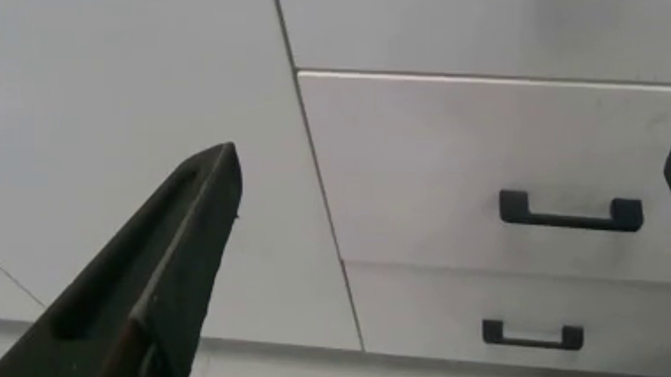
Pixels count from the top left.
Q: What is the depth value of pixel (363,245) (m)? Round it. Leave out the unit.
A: 0.48
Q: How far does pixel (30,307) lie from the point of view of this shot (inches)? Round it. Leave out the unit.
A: 27
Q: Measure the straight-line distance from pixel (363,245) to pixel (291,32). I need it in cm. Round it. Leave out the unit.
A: 21
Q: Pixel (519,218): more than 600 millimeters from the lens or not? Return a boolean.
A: False
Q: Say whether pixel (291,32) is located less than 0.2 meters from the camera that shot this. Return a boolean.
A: False
